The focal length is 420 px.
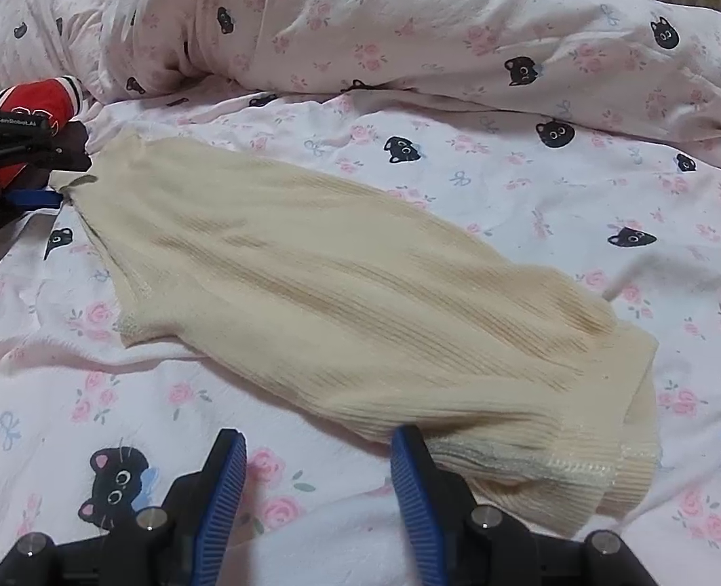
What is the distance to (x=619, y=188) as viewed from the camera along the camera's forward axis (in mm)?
267

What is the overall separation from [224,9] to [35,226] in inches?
11.11

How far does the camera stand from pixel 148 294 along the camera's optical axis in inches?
7.13

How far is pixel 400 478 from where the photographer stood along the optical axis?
0.348ft

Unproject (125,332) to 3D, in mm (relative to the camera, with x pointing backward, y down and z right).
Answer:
(-159, 16, -101)

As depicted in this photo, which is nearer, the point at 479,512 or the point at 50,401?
the point at 479,512

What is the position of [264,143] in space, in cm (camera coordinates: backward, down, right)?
(-31.5, -12.2, -7.5)

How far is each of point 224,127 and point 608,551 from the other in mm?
407

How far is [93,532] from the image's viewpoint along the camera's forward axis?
10.0 centimetres

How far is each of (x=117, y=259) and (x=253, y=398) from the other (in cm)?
13.0

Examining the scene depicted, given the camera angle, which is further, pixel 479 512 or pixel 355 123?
pixel 355 123

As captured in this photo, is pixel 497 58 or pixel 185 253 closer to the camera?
pixel 185 253

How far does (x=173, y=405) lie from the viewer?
0.141 m

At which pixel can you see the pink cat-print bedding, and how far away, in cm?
[635, 194], 26.3 cm

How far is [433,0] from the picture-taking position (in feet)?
0.832

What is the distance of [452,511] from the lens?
0.259ft

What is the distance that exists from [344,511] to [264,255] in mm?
128

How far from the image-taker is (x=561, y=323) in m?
0.163
